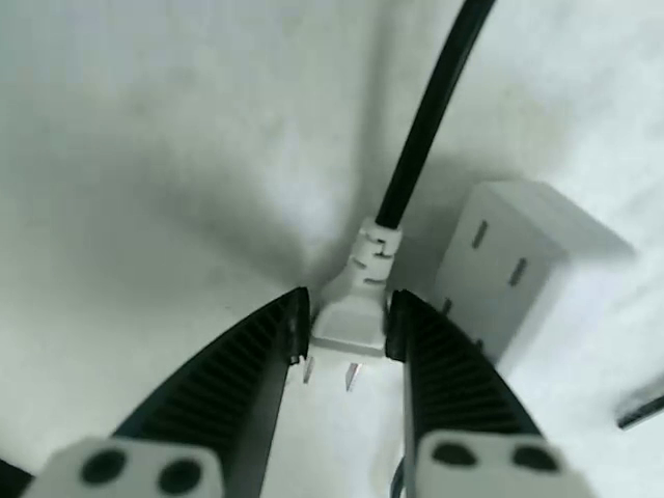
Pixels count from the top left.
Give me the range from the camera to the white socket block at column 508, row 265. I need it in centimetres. Around 8.4 cm
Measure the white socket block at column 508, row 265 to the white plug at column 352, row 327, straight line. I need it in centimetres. Around 4.3 cm
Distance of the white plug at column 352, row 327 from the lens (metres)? Around 0.113 m
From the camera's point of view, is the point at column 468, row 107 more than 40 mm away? Yep
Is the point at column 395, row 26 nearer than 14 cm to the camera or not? Yep
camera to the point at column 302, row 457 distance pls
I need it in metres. Around 0.155 m
